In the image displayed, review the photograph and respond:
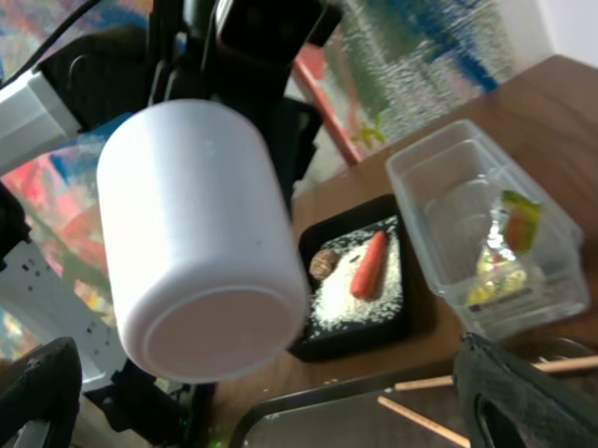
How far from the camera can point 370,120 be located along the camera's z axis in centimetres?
89.7

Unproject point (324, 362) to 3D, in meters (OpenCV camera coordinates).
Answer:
(0.033, 0.183, 0.538)

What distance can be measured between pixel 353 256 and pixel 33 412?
23.97 inches

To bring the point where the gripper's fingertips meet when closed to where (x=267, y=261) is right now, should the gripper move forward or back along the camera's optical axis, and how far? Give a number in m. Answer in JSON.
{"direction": "forward", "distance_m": 0.028}

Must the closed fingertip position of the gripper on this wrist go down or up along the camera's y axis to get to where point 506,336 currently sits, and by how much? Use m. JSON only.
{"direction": "down", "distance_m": 0.079}

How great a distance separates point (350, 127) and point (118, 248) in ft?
2.713

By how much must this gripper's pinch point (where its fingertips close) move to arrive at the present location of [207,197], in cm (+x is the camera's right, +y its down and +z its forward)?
(-2.3, -4.3, 3.7)

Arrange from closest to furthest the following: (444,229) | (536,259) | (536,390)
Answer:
(536,390) → (536,259) → (444,229)

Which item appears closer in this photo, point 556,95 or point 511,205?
point 511,205

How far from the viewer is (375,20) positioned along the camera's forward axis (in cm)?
79.5

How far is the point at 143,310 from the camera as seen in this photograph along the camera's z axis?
117mm

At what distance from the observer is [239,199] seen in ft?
0.447

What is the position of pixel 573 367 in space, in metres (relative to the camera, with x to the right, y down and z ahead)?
(0.229, 0.121, 0.355)

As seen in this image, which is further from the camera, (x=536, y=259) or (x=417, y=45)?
(x=417, y=45)

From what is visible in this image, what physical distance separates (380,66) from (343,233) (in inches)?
14.37

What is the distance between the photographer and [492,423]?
0.295 ft

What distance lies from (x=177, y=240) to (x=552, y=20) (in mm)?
892

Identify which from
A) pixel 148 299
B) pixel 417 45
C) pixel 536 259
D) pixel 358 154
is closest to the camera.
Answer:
pixel 148 299

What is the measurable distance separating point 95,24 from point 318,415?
2.806 ft

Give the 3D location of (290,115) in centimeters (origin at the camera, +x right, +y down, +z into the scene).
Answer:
(-0.5, -6.0, 22.2)

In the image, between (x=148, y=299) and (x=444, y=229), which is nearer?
(x=148, y=299)

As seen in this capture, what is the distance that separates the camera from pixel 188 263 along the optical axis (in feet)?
0.375

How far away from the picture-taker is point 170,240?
0.122 meters

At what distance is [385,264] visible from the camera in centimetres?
61.1

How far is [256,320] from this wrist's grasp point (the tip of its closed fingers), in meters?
0.034

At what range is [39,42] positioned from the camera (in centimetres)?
84.8

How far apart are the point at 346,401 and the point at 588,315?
0.258 m
